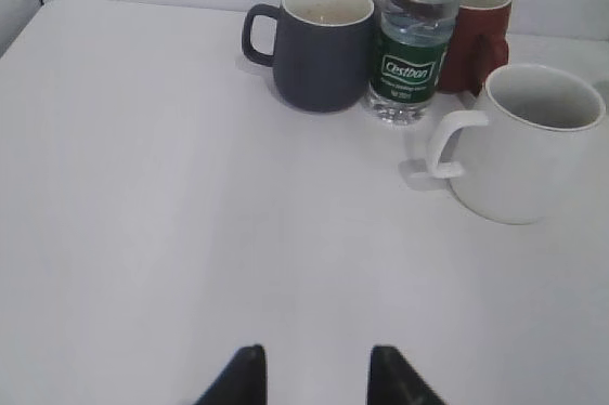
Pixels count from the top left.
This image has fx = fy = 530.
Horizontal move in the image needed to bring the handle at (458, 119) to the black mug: left.
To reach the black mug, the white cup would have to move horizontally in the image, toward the left.
